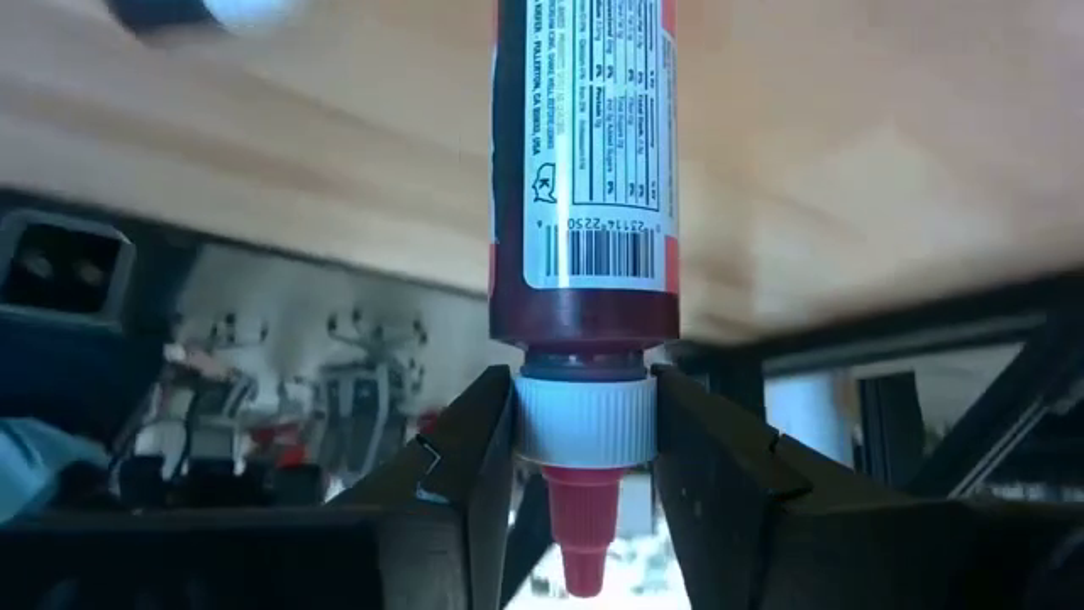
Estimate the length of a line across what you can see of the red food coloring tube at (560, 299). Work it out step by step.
True size ≈ 3.1 cm
Endpoints: (490, 299), (678, 299)
Size in pixels = 678 − 490 = 188 px
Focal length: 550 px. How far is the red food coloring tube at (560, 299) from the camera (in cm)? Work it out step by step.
Distance from the camera = focal length × true size ÷ size in pixels = 550 × 3.1 ÷ 188 = 9.1 cm
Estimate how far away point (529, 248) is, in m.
0.087
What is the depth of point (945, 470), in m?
0.298
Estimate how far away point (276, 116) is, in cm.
18.5
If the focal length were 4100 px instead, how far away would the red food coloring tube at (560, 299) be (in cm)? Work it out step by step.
Distance from the camera = focal length × true size ÷ size in pixels = 4100 × 3.1 ÷ 188 = 67.6 cm
